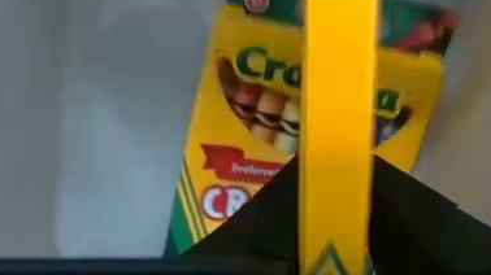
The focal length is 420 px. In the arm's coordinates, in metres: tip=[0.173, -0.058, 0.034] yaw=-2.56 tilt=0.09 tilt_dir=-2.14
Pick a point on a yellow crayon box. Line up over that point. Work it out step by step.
Yellow crayon box: at (342, 140)
Going straight down, the gripper lands at: (337, 170)
Gap right in the picture ≈ -0.007 m
Gap up in the picture ≈ 0.025 m
Picture right, in the arm's axes = (cos(yaw), sin(yaw)) = (cos(-2.56), sin(-2.56)) = (-0.836, -0.549)
Picture up, in the arm's axes = (-sin(yaw), cos(yaw)) = (0.549, -0.836)
Move = gap right × picture right + gap up × picture up = -0.007 × (-0.836, -0.549) + 0.025 × (0.549, -0.836) = (0.020, -0.017) m
New position = tip + move = (0.173, -0.058) + (0.020, -0.017) = (0.193, -0.075) m
Distance to move = √(0.020² + (-0.017)²) = 0.026 m
Already lined up (within 0.02 m)? 0.026 ≥ 0.02, so no
